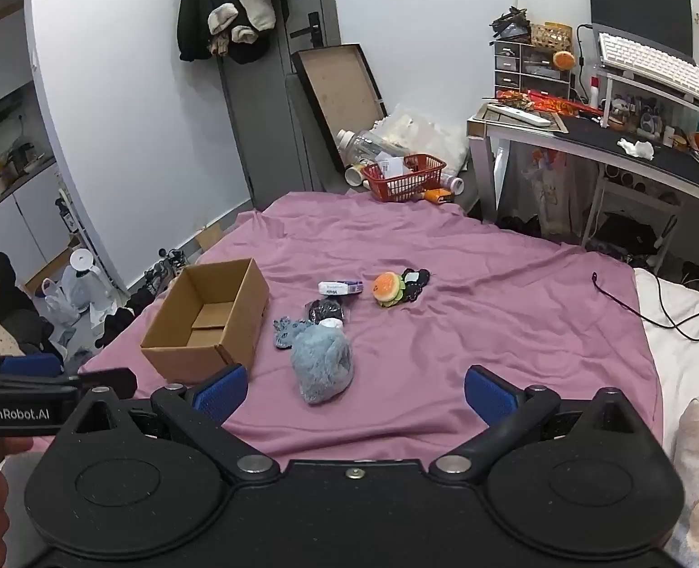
- depth margin point (75,270) over point (580,259): 65.4 centimeters
- camera-to-point (166,35) distance: 107.9 centimeters
- true distance point (166,35) to point (580,259): 179.3 centimeters
- point (259,290) depth value: 55.5 centimeters
- point (587,170) z-depth: 75.7 centimeters
